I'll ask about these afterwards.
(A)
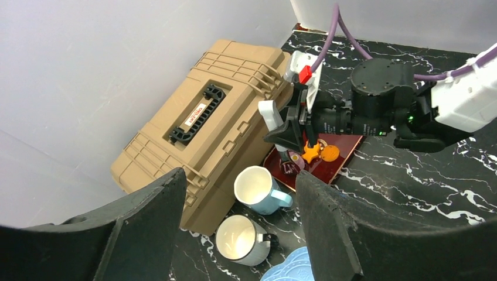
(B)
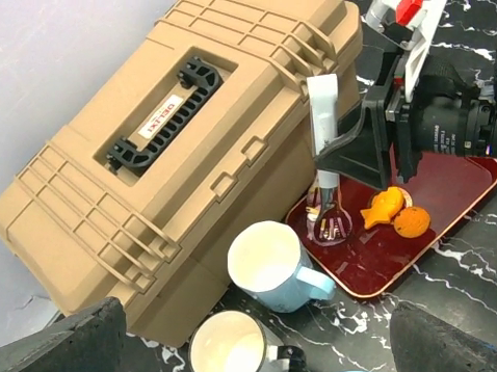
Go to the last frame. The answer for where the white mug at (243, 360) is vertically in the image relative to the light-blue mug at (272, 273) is down.
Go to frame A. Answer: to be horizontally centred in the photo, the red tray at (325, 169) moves left.
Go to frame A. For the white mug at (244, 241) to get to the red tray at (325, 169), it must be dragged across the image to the right.
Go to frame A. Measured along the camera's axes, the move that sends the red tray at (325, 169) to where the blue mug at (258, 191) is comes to 6 inches left, 1 inch down and 3 inches back.
